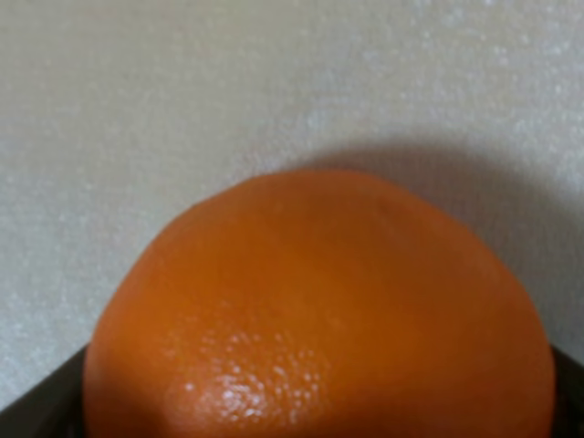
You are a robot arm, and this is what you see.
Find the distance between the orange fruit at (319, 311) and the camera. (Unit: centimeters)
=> Roughly 7.1 cm from the viewpoint.
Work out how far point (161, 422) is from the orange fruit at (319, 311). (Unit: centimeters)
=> I get 2.5 cm.
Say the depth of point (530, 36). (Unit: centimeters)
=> Approximately 9.7 cm.
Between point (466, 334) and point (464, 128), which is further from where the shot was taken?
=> Point (464, 128) is the more distant one.
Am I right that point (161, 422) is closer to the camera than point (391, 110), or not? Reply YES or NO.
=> YES
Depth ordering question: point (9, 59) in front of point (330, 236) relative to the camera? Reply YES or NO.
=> NO
